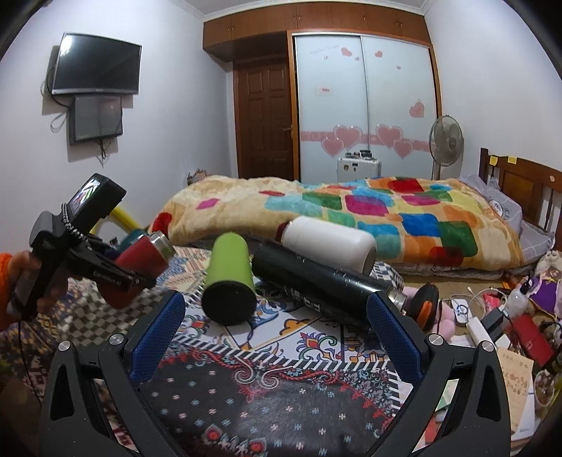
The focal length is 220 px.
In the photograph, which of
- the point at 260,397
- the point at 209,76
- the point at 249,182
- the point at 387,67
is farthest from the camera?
the point at 209,76

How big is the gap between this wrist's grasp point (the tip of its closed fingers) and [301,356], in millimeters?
120

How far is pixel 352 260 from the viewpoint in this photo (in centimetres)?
26.7

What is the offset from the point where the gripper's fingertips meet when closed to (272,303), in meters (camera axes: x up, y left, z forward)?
(-0.059, 0.005, 0.155)

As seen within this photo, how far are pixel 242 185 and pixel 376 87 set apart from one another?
1791 mm

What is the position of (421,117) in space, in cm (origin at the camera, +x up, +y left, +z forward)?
(115.4, -147.1, 157.8)

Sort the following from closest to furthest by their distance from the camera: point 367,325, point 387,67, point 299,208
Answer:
point 367,325, point 299,208, point 387,67

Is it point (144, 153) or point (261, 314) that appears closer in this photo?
point (261, 314)

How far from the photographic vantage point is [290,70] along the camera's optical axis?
68.13 inches

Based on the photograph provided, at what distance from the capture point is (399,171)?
1.86 meters

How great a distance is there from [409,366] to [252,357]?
0.571ft

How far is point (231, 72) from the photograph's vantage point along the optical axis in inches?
94.52

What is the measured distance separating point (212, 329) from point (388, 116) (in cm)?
226.2

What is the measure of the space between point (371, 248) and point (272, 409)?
23.1cm

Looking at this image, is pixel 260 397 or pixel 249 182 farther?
pixel 249 182

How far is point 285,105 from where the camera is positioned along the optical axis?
8.010 feet

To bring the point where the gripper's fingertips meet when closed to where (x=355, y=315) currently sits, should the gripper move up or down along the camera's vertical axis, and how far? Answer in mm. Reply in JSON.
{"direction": "down", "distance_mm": 48}

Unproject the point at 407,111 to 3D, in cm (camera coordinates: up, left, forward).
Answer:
(119.9, -131.4, 160.6)

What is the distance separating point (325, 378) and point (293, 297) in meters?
0.12

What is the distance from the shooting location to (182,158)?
6.204 ft

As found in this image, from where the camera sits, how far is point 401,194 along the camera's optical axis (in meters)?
0.85

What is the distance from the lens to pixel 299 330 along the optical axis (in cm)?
23.7

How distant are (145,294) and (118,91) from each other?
146.7cm

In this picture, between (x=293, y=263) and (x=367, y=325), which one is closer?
(x=367, y=325)

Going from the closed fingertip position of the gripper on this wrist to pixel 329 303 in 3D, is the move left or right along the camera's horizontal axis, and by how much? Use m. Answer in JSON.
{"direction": "right", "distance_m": 0.059}

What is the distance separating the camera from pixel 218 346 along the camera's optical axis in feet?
0.69

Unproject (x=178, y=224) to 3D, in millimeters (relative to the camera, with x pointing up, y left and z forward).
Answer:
(31, 352, 742)
